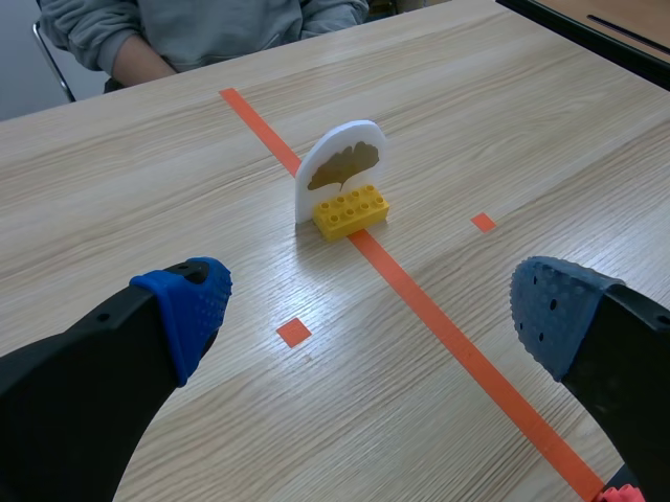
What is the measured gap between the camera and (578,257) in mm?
387

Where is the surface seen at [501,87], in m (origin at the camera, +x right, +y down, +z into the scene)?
(0.222, -0.233, 0.556)

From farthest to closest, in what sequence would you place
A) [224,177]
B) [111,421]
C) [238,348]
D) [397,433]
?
[224,177], [238,348], [397,433], [111,421]

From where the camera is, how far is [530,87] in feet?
1.84

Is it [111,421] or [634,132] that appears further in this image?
[634,132]

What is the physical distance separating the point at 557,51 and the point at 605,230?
366 mm

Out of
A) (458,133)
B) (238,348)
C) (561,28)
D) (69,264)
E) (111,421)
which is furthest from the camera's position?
(561,28)

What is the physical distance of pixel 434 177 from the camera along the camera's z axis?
1.442ft

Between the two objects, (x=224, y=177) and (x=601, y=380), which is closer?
(x=601, y=380)

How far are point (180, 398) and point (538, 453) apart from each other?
251 millimetres

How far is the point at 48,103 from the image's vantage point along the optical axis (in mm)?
985

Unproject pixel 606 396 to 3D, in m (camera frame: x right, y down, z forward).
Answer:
(0.056, 0.029, 0.085)

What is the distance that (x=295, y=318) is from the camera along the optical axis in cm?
32.9

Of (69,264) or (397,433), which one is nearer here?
(397,433)

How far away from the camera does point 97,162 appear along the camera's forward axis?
0.42 meters

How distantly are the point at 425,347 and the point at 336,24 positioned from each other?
2.385 ft

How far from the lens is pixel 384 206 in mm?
384

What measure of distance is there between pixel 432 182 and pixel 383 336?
0.625 ft

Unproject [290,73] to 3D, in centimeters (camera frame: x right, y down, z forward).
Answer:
(-6.4, -24.4, 54.0)

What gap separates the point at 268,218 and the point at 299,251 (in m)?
0.05

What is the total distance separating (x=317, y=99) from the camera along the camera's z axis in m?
0.51

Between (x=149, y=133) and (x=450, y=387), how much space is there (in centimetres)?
40.3

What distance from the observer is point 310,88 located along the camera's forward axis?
0.52 metres
